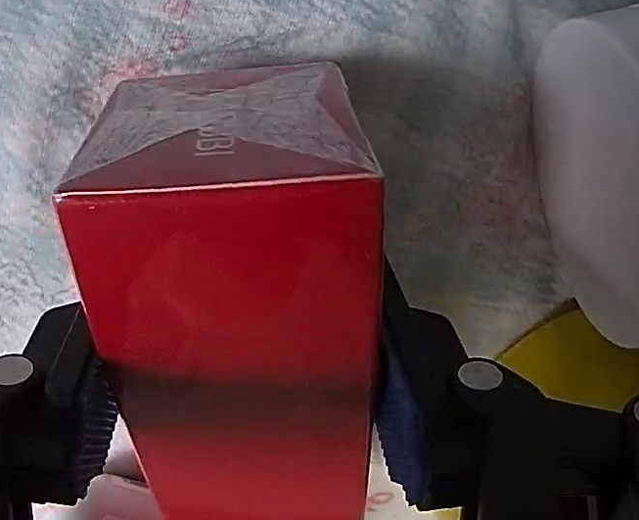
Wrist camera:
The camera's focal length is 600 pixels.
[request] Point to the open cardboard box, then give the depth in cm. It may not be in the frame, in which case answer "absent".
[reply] absent
[request] Who's closer to the camera, the point at 55,293 or the point at 167,442?
[reply] point at 167,442
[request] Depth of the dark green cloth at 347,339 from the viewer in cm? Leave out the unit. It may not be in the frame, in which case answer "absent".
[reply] absent
[request] Locate the red box and estimate the distance from the camera (cm). It may not be in the frame, in which case answer "absent".
[reply] 239,323, 8.5 cm
